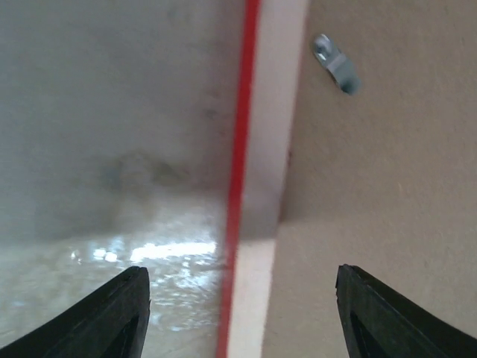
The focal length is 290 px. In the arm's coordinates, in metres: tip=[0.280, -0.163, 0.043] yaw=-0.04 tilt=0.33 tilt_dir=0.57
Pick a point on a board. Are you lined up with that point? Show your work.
Board: pixel (373, 186)
Spot straight below the gripper: (222, 239)
Gap right in the image ≈ 0.071 m
Gap up in the image ≈ 0.018 m
Image right, in the arm's axes = (cos(yaw), sin(yaw)) = (cos(-0.04), sin(-0.04)) = (0.999, -0.040)
Image up, in the arm's axes = (-sin(yaw), cos(yaw)) = (0.040, 0.999)
Move = gap right × image right + gap up × image up = 0.071 × (0.999, -0.040) + 0.018 × (0.040, 0.999) = (0.072, 0.015) m
Target = tip + move = (0.280, -0.163) + (0.072, 0.015) = (0.352, -0.148) m
Distance to move = √(0.072² + 0.015²) = 0.074 m
Lined up (within 0.02 m)? 0.074 ≥ 0.02, so no
